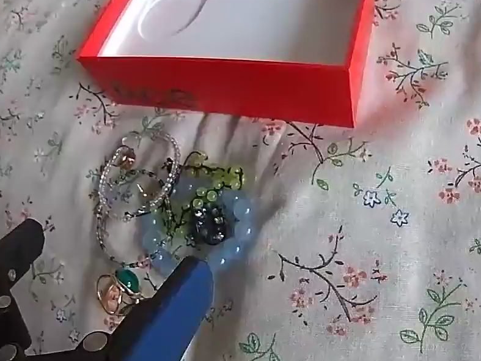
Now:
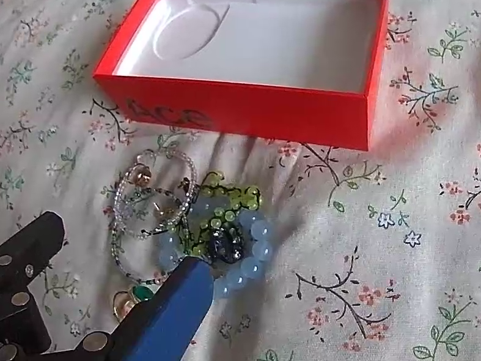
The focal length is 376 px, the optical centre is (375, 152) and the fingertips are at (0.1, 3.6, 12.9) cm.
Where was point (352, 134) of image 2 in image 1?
[337, 110]
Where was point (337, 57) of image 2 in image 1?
[321, 31]
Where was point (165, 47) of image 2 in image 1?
[150, 28]
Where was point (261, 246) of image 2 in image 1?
[244, 226]
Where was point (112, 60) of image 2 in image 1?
[97, 42]
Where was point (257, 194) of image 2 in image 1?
[240, 173]
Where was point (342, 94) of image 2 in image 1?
[326, 67]
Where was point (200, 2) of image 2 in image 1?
out of view
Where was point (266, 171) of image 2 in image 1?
[250, 150]
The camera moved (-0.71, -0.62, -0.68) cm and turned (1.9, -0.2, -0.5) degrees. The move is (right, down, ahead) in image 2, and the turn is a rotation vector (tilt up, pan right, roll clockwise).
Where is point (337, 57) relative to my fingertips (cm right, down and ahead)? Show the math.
In image 1: (321, 31)
Lens distortion: too large to triangulate
Depth ≈ 20.9 cm
Right of the camera = (x - centre x) * depth / focal length = (337 - 375) * 20.9 / 376 = -2.1 cm
Down from the camera = (y - centre y) * depth / focal length = (57 - 152) * 20.9 / 376 = -5.3 cm
Offset = (right, down, depth) - fingertips = (-2.1, -5.3, 20.9) - (0.1, 3.6, 12.9) = (-2.2, -8.9, 8.0) cm
Between the fingers? no
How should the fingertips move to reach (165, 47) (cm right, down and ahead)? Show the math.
In image 1: (150, 28)
Lens distortion: too large to triangulate
Depth ≈ 22.3 cm
Right of the camera ≈ -14.4 cm
Down from the camera ≈ -7.2 cm
Offset = (right, down, depth) - fingertips = (-14.4, -7.2, 22.3) - (0.1, 3.6, 12.9) = (-14.5, -10.8, 9.4) cm
Between the fingers? no
